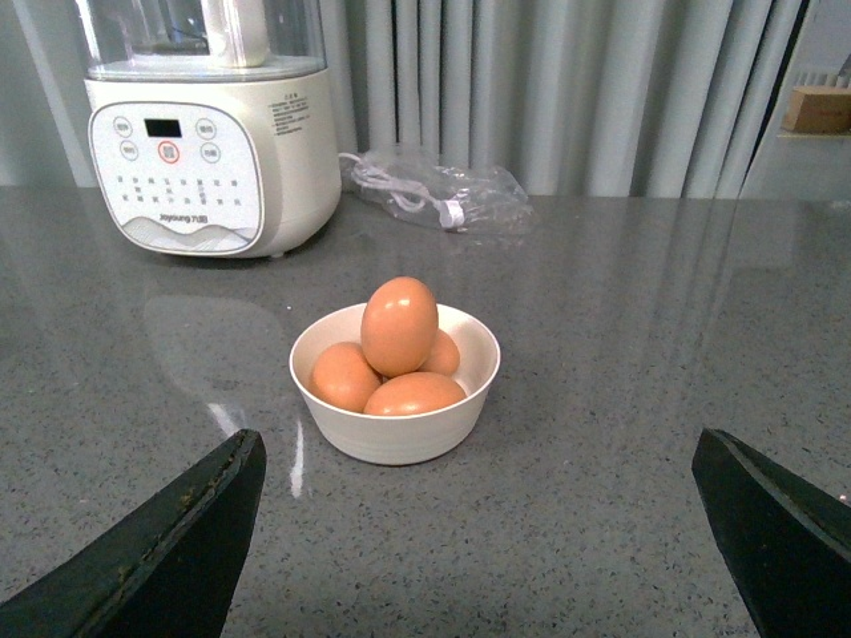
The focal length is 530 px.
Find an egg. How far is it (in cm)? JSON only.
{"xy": [400, 313], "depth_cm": 28.1}
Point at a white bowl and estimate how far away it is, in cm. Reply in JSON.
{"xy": [420, 437], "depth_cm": 27.0}
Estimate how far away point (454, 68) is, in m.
0.65
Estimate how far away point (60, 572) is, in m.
0.07
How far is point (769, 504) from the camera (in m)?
0.08
